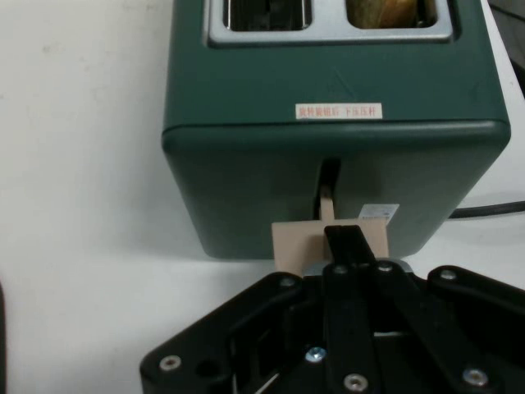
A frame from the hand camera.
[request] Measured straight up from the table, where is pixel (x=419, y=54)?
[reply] 16 cm.
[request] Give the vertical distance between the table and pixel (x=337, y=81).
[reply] 16 cm.
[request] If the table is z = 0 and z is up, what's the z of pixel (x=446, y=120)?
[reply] 16 cm.
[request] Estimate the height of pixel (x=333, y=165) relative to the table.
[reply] 14 cm.
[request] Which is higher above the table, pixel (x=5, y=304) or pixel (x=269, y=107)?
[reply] Pixel (x=269, y=107).
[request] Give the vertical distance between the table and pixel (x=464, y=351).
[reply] 20 cm.
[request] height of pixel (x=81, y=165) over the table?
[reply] 0 cm.
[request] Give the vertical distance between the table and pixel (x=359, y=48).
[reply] 16 cm.
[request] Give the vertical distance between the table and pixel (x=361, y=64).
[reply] 16 cm.
